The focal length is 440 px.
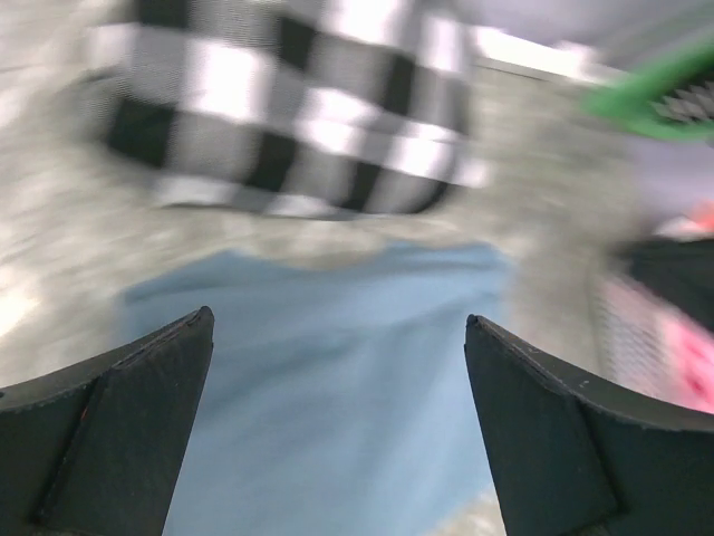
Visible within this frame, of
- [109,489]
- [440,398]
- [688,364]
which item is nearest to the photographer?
[109,489]

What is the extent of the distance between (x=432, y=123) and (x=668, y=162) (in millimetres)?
532

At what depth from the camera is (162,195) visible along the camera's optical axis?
0.26m

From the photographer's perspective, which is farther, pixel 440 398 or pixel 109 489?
pixel 440 398

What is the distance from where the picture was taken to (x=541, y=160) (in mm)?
514

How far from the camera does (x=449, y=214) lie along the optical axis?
41.6 cm

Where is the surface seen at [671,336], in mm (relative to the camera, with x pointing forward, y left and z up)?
(473, -346, -72)

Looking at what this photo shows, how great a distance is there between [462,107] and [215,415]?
29.1 cm

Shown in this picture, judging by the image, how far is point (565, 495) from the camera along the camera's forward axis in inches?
3.08

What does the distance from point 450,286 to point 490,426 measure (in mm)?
285

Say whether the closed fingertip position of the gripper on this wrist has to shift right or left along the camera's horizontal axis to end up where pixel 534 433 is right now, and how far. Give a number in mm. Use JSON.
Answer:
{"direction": "right", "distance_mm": 44}

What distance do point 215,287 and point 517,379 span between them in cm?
22.5

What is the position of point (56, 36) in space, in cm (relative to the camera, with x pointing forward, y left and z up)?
(24.7, 17.1, 13.4)

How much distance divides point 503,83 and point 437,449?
1.284 ft

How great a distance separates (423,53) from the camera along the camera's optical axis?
0.992 feet

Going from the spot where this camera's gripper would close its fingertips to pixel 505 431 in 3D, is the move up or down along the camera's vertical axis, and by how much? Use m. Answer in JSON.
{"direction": "down", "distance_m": 0.022}

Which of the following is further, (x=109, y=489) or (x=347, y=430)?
(x=347, y=430)

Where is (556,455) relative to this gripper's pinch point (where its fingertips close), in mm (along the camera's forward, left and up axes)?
(-68, -44, -17)

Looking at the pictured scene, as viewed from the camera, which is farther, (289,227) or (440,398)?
(440,398)

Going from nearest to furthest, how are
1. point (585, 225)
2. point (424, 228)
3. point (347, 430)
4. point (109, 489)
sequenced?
1. point (109, 489)
2. point (347, 430)
3. point (424, 228)
4. point (585, 225)

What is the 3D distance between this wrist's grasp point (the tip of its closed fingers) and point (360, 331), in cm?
20.0

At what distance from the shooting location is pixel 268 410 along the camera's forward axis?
297mm

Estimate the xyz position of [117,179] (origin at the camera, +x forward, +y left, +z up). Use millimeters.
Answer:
(258, 142, 55)

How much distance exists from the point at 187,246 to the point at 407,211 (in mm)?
180

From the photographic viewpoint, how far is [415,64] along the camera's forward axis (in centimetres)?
30.1

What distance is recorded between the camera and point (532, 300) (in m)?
0.48

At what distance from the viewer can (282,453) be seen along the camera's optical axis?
29.3 cm
